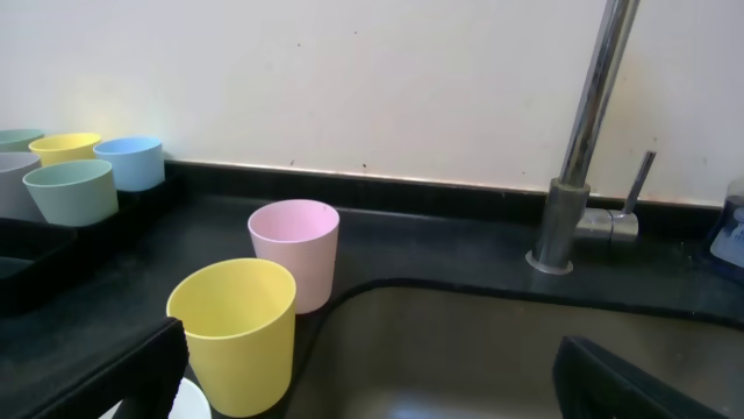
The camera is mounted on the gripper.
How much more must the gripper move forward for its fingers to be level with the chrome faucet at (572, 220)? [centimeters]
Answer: Approximately 25.6 cm
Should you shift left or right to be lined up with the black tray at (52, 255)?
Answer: Left
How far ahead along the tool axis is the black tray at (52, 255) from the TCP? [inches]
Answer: Approximately 8.1 in
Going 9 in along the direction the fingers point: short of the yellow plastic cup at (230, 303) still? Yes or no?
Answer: No
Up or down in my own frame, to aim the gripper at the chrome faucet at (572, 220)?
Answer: Down
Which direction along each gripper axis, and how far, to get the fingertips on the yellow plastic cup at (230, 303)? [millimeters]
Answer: Left 101 mm / down 107 mm / forward 135 mm
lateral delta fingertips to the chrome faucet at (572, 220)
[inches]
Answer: Right 7.6 in
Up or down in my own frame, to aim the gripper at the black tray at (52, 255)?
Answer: Down
